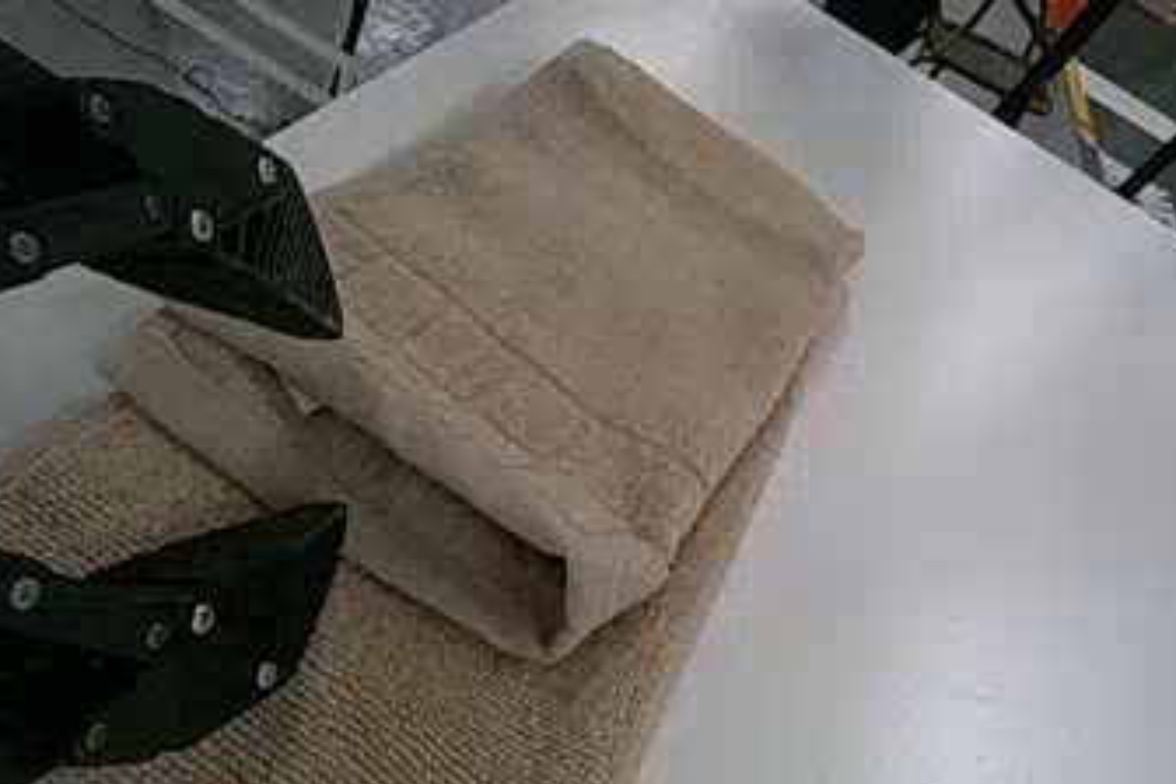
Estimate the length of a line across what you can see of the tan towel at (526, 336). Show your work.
Real size ≈ 17.5 cm
Endpoints: (319, 192), (724, 474)
Size in the image = √((724 - 319)² + (474 - 192)²) = 494 px
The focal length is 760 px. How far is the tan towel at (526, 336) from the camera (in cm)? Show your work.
Distance from the camera = focal length × real size / size in the image = 760 × 17.5 / 494 = 26.9 cm
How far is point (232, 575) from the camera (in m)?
0.14
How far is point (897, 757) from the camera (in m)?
0.23
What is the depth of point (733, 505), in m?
0.26
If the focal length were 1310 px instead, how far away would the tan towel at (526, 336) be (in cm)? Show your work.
Distance from the camera = focal length × real size / size in the image = 1310 × 17.5 / 494 = 46.4 cm
